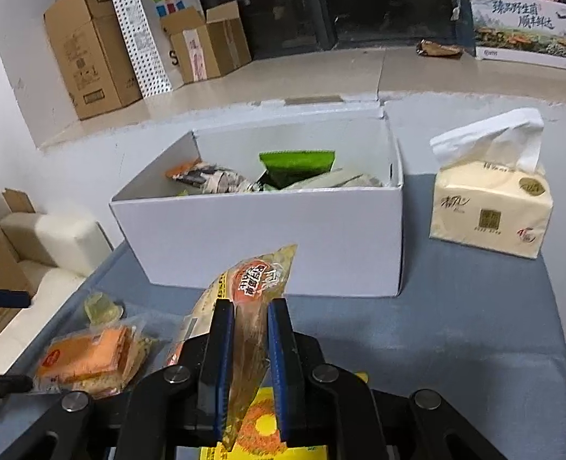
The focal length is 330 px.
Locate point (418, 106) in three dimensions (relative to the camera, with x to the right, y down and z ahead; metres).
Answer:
(0.191, -0.168, 0.412)

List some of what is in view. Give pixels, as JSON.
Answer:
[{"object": "clear orange-labelled snack packet", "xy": [253, 283]}, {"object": "long landscape-printed carton", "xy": [529, 29]}]

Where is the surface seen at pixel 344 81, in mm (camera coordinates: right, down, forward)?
(107, -245, 510)

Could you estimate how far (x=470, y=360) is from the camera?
229 mm

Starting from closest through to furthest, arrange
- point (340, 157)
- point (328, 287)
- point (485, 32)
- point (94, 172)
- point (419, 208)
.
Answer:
point (328, 287), point (419, 208), point (340, 157), point (485, 32), point (94, 172)

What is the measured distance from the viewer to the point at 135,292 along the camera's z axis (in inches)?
14.70

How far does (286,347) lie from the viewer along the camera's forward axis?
8.5cm

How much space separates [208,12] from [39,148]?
682mm

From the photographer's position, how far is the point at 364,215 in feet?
0.836

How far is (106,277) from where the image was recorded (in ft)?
1.339

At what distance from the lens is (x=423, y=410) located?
0.061m

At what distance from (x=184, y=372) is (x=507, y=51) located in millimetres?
801

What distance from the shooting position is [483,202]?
0.955 ft

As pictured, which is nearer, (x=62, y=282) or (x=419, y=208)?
(x=419, y=208)

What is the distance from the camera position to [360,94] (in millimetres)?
434

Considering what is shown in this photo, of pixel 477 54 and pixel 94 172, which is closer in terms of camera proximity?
pixel 477 54

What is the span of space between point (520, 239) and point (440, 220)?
9.5 centimetres

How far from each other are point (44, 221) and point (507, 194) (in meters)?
1.165
